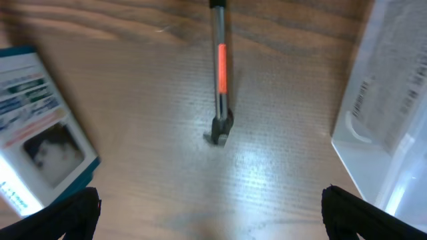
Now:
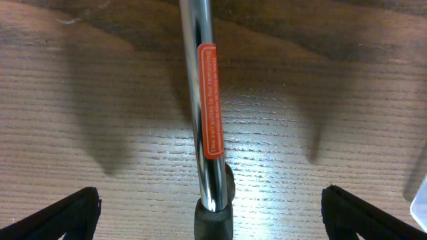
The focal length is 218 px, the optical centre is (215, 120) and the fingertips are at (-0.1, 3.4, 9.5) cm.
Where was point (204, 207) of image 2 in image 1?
[217, 117]
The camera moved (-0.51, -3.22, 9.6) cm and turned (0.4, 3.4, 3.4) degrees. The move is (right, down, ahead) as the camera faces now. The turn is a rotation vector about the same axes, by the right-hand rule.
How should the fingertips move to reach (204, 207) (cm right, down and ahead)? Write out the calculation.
Same point in image 1: (217, 117)
Lens distortion: small
Corrected for the turn = (217, 117) rotated by (-0.4, -3.4, -3.4) degrees = (204, 119)
Parallax in y = 119 - 207 = -88 px
Pixels from centre = 119 - 120 = -1 px
Depth = (focal length × move down - pixels from centre × move ahead) / parallax = (218 × (-3.22) - (-1) × 9.6) / (-88) = (-701.96 - (-9.6)) / (-88) = -692.36 / (-88) = 7.9 cm
Right of the camera = (x - centre x) × depth / focal length = (204 - 215) × 7.9 / 218 = -0.4 cm
Down from the camera = (y - centre y) × depth / focal length = (207 - 120) × 7.9 / 218 = 3.2 cm
Offset = (right, down, depth) - fingertips = (-0.4, 3.2, 7.9) - (-0.1, 3.4, 9.5) = (-0.3, -0.2, -1.6) cm
Is that point where the fingertips would close? yes
